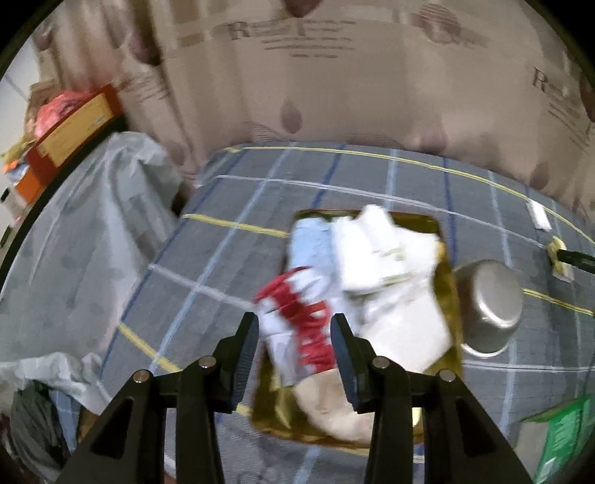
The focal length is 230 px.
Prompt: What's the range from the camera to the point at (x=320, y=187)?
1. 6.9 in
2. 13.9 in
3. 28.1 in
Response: 2

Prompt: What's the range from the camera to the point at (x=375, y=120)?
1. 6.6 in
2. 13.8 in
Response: 2

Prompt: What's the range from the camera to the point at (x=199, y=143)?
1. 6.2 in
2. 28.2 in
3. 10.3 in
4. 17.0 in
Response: 4

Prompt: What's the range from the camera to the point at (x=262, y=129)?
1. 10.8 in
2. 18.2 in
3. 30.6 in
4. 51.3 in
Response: 2

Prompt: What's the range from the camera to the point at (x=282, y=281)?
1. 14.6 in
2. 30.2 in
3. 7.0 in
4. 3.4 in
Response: 3

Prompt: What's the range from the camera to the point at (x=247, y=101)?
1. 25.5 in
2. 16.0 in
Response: 2

